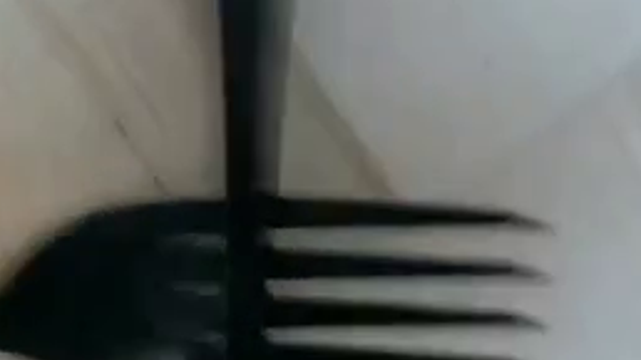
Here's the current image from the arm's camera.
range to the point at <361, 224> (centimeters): 9.3
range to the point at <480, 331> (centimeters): 10.0
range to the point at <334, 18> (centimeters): 8.6
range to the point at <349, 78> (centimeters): 8.8
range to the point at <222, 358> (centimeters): 9.3
